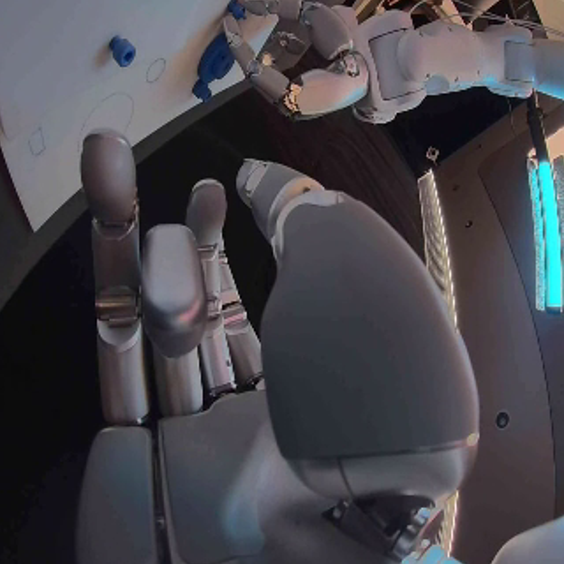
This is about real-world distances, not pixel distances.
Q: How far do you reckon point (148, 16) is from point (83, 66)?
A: 54 millimeters.
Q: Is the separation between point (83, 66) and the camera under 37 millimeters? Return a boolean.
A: False
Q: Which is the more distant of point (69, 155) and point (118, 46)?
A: Point (69, 155).
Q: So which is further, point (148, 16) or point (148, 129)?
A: Point (148, 129).
